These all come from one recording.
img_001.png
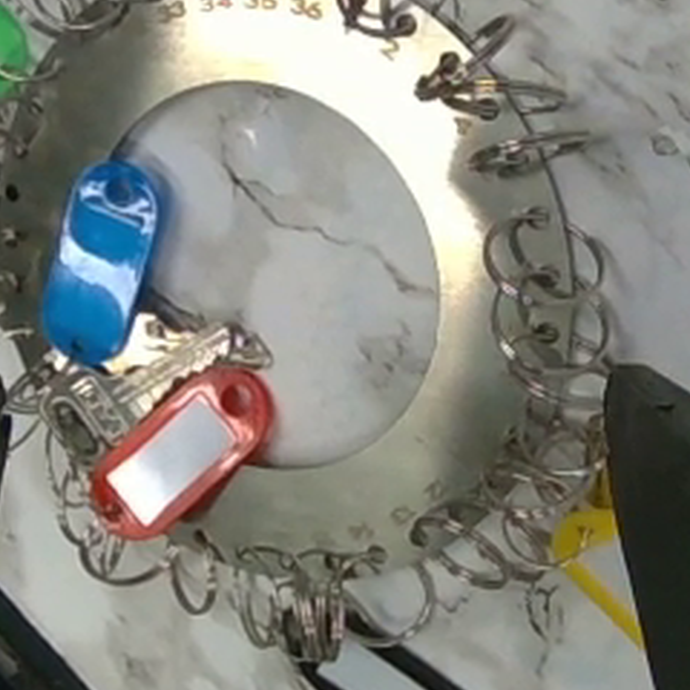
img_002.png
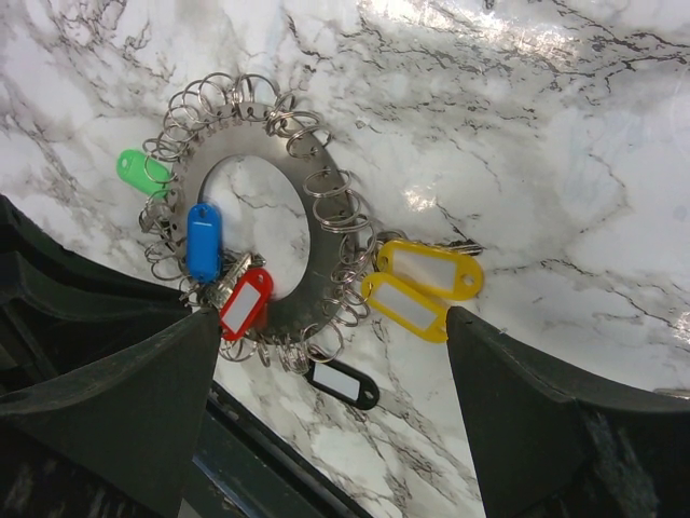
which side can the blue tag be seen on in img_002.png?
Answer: left
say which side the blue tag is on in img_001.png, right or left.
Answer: left
